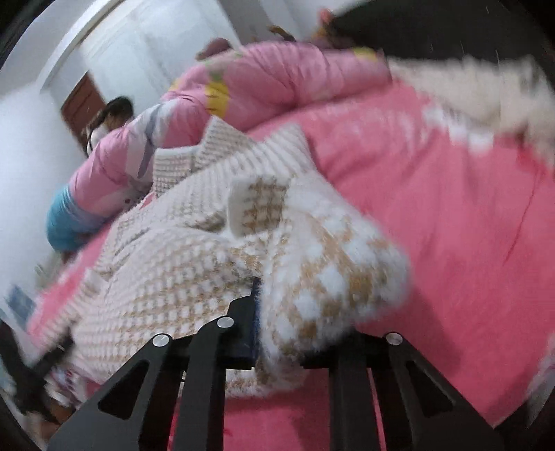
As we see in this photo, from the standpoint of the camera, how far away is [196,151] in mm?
359

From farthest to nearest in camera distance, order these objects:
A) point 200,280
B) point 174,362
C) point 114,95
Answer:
point 114,95 > point 200,280 > point 174,362

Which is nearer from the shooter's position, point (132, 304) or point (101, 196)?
point (132, 304)

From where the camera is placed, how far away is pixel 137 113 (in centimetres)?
172.7

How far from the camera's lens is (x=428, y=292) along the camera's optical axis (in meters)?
0.110

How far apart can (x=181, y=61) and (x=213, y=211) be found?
219.9cm

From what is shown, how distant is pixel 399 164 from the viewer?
216 millimetres

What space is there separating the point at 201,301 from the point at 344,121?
379 mm

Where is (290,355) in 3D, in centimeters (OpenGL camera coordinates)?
(0.5, -4.4, -6.7)

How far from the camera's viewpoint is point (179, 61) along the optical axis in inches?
57.16

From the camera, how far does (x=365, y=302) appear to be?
0.211ft

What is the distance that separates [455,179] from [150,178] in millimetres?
742

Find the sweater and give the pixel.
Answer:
(194, 264)

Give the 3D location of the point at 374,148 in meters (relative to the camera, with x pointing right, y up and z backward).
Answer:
(0.133, 0.110, -0.251)

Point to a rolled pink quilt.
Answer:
[277,80]

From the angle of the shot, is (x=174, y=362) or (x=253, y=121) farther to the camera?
(x=253, y=121)

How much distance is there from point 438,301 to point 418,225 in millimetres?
71

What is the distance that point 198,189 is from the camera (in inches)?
11.47

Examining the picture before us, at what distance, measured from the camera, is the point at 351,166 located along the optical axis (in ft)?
0.784

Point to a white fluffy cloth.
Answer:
(485, 86)

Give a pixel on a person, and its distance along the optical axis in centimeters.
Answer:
(108,118), 91.3 centimeters
